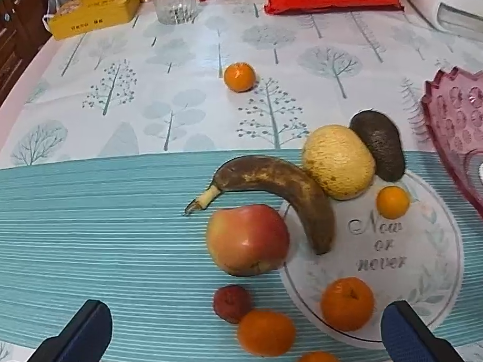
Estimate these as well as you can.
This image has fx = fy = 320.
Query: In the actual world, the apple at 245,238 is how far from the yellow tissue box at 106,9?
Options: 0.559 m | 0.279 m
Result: 0.559 m
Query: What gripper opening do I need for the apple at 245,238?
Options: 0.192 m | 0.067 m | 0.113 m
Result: 0.067 m
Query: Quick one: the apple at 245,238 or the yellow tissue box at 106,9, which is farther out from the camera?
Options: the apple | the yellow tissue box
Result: the yellow tissue box
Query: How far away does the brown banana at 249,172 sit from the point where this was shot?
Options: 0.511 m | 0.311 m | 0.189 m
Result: 0.311 m
